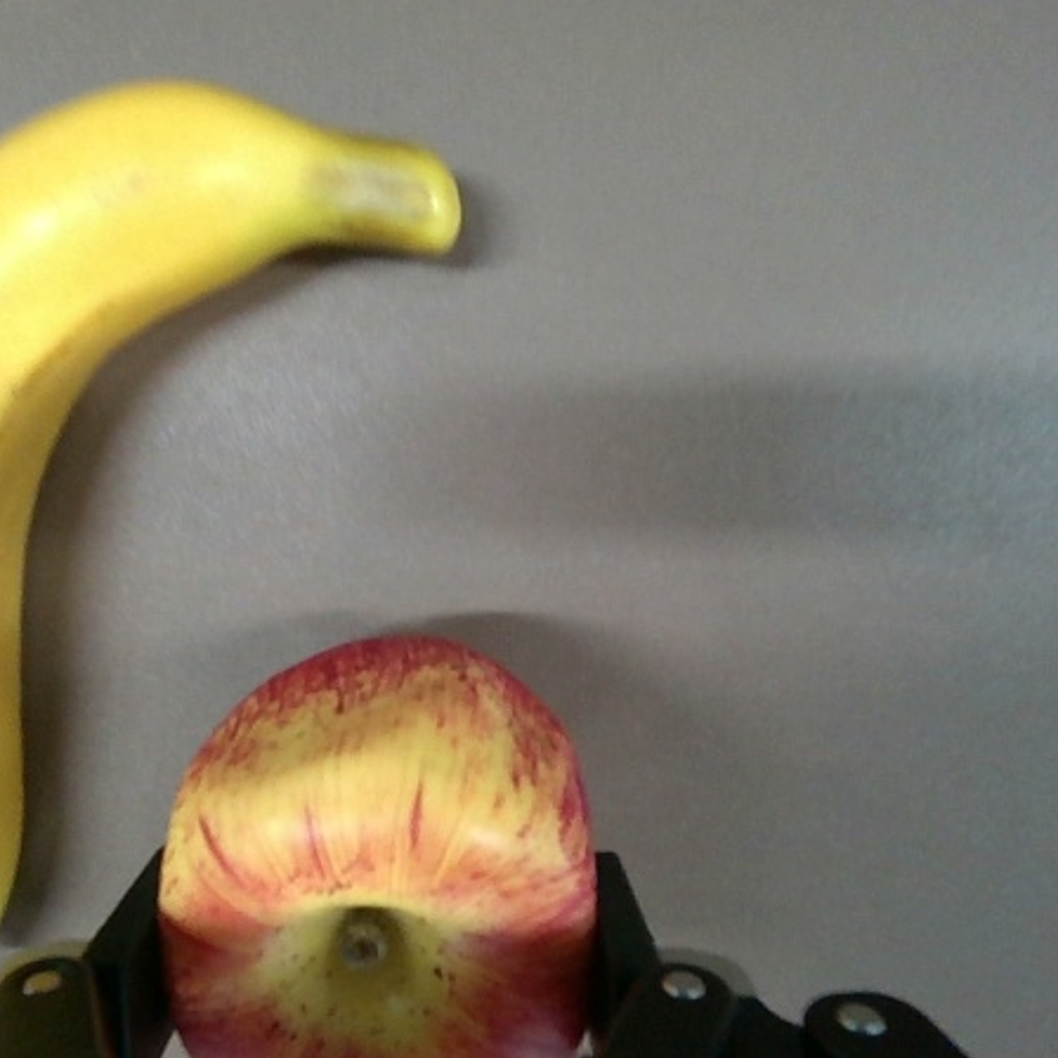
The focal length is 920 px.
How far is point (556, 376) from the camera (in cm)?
17.9
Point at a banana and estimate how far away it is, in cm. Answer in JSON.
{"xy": [140, 194], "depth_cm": 14.8}
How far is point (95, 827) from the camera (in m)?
0.203
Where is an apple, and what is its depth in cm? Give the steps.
Position in the image: (376, 884)
Endpoints: (161, 884), (593, 884)
Size in pixels = 593 − 161 = 432 px
Real size ≈ 5.8 cm
Distance from the camera = focal length × real size ÷ size in pixels = 920 × 5.8 ÷ 432 = 12.4 cm
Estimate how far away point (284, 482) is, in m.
0.187
